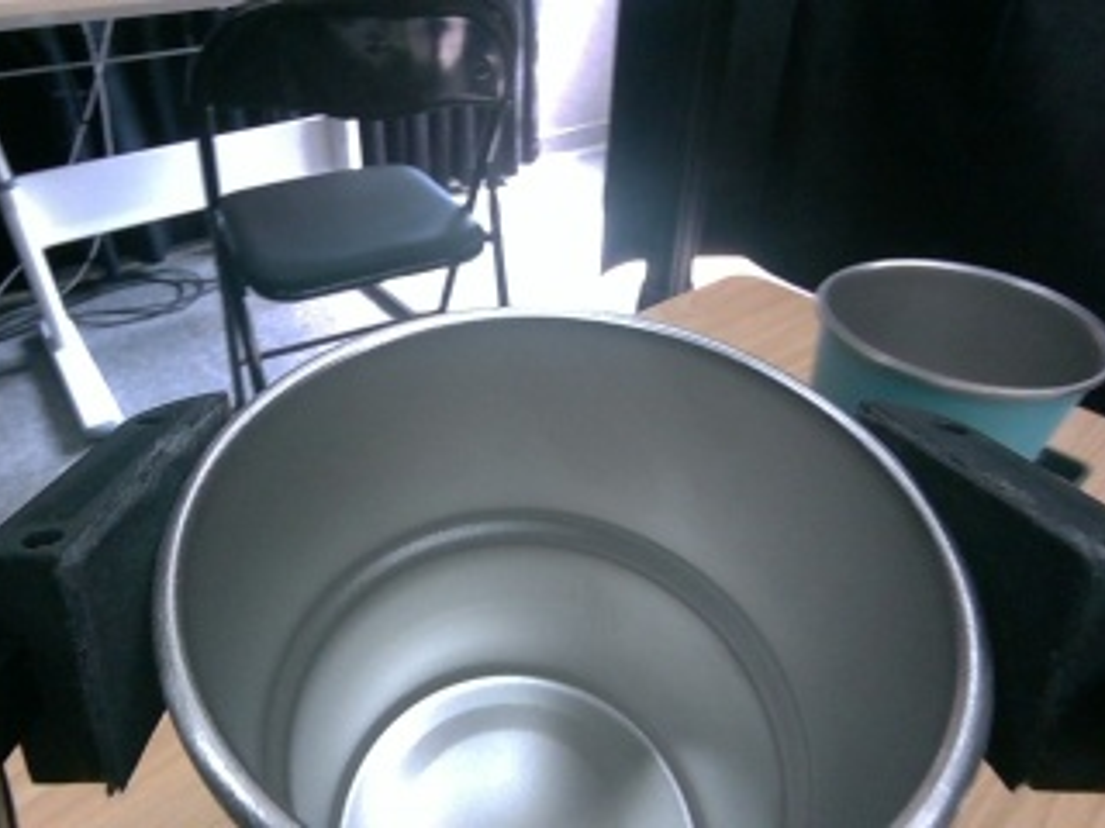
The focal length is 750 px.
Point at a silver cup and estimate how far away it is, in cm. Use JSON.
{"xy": [564, 570], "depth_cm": 10.9}
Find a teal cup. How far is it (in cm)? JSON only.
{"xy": [965, 346], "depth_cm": 27.2}
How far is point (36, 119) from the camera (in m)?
1.634
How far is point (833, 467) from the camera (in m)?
0.082
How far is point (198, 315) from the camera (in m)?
1.799
